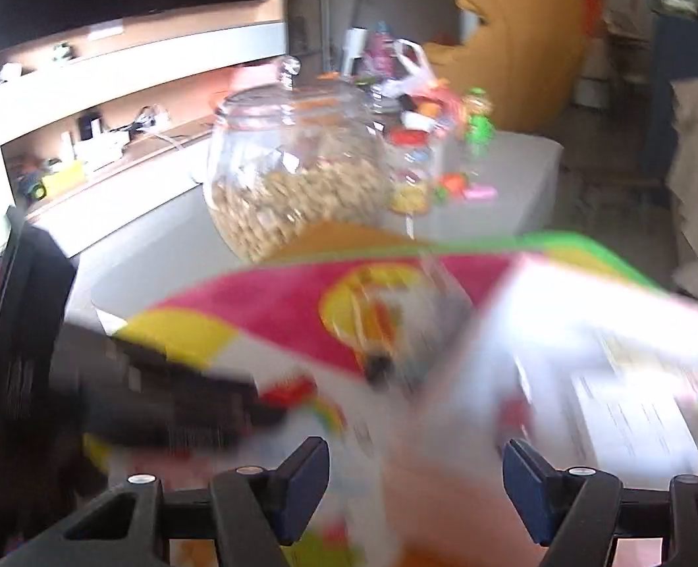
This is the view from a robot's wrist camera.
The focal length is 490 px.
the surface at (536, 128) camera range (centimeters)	209
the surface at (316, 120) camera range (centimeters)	65
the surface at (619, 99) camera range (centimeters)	330
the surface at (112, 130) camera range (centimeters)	216
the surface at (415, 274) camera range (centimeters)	45
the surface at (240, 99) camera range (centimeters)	65
